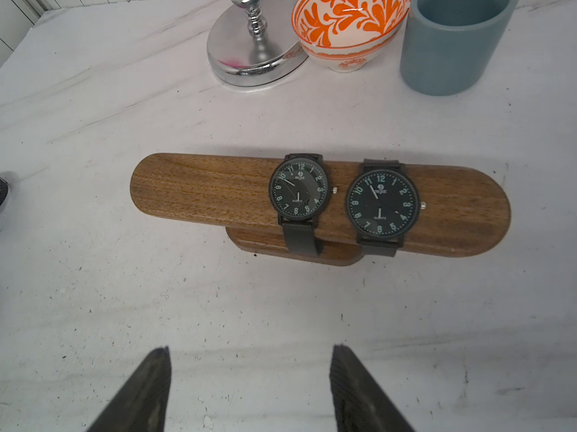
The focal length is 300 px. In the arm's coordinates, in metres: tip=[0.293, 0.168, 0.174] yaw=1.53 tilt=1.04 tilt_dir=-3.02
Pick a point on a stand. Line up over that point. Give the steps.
Stand: pixel (202, 193)
Where the gripper would land: (305, 381)
Gap right in the image ~ -0.057 m
Gap up in the image ~ 0.113 m
Image right, in the arm's axes = (cos(yaw), sin(yaw)) = (cos(1.53), sin(1.53)) = (0.041, 0.999)
Image up, in the arm's axes = (-sin(yaw), cos(yaw)) = (-0.999, 0.041)
Move = gap right * image right + gap up * image up = -0.057 * (0.041, 0.999) + 0.113 * (-0.999, 0.041) = (-0.115, -0.052) m
Target = tip + move = (0.293, 0.168) + (-0.115, -0.052) = (0.178, 0.116) m
Length of the move = sqrt((-0.115)**2 + (-0.052)**2) = 0.126 m
Lined up already (within 0.02 m)? 0.126 >= 0.02, so no
